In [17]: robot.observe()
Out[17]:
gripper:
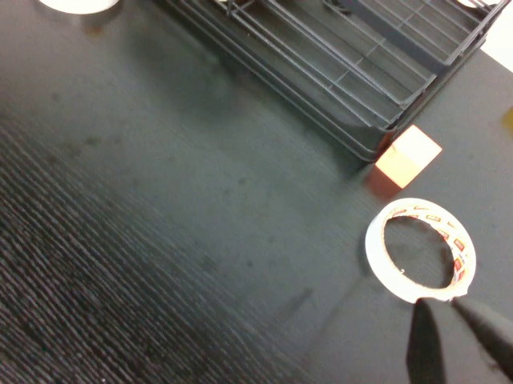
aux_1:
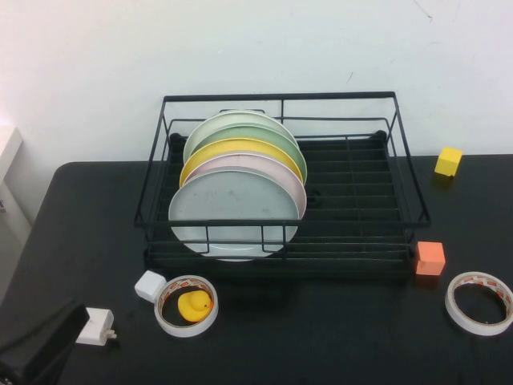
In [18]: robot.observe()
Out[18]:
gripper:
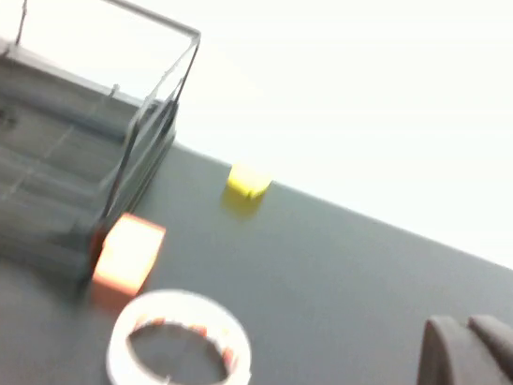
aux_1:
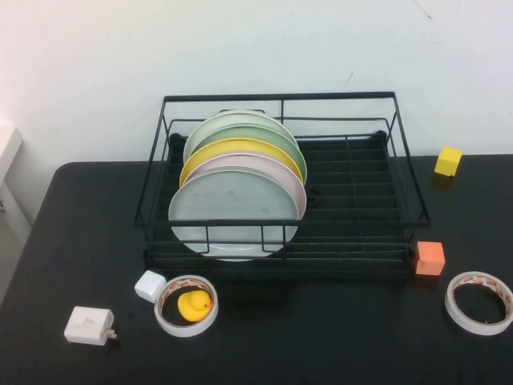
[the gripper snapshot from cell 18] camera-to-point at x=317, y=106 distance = 67 cm
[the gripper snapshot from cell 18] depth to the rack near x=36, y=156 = 53 cm
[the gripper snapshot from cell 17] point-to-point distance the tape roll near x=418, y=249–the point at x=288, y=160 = 15 cm
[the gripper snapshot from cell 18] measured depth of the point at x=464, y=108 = 66 cm
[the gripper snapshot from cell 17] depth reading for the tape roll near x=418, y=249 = 45 cm
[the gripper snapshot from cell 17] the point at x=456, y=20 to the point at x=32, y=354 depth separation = 29 cm
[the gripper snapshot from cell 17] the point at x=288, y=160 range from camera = 46 cm
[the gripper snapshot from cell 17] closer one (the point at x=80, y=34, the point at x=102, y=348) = the point at x=102, y=348
